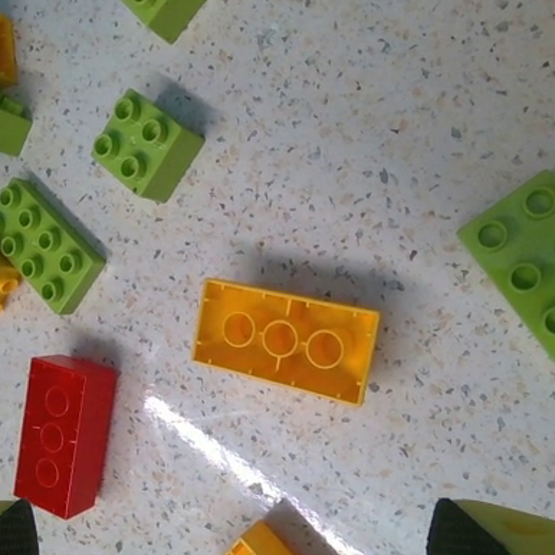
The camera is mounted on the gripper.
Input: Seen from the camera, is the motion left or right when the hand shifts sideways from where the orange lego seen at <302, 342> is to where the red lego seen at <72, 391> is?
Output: Left.
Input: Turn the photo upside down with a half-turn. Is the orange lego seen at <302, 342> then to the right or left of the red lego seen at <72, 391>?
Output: Left.
